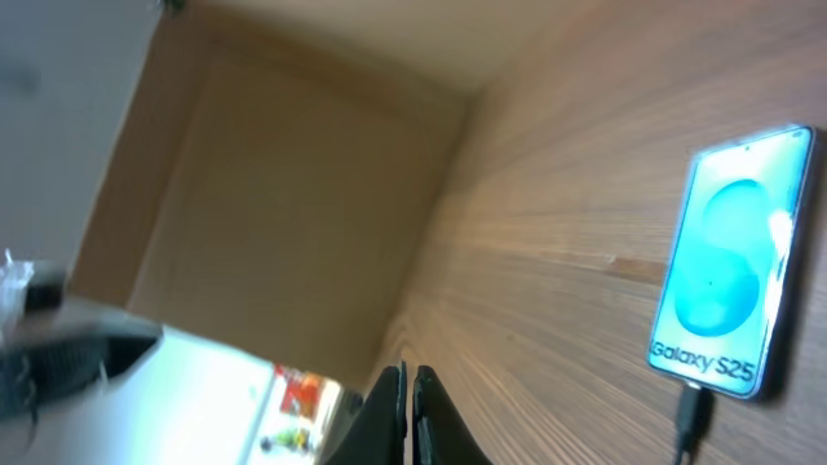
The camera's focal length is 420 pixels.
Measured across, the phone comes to 68 mm.
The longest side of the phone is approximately 148 mm.
